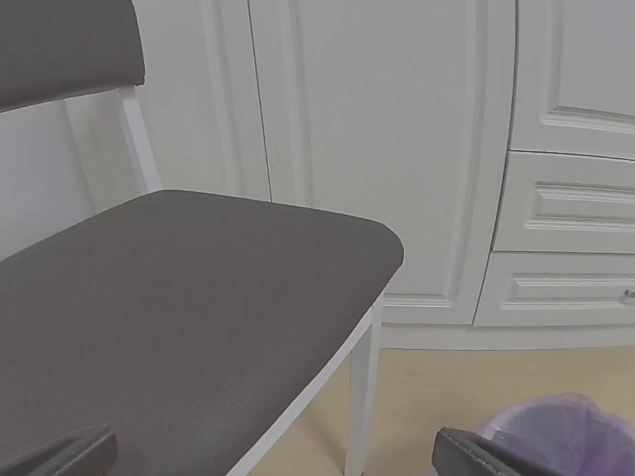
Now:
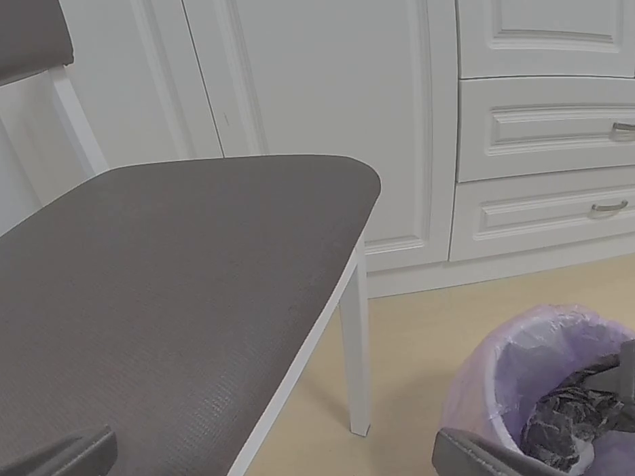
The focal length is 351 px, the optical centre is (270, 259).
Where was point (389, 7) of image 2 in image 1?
[448, 72]
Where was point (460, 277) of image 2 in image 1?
[481, 342]
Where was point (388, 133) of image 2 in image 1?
[431, 193]
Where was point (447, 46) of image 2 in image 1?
[500, 116]
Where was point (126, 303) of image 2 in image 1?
[154, 331]
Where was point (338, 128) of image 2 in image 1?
[383, 182]
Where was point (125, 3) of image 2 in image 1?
[199, 34]
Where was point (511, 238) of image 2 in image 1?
[539, 312]
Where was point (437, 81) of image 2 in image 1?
[485, 150]
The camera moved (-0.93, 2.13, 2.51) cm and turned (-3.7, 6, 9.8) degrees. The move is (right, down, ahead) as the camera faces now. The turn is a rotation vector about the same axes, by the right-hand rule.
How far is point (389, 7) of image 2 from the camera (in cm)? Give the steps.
Same point in image 1: (448, 72)
Lens distortion: too large to triangulate
Estimated depth ~ 42.8 cm
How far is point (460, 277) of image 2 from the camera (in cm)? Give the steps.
Same point in image 1: (481, 342)
Lens distortion: too large to triangulate
Estimated depth ~ 72.2 cm
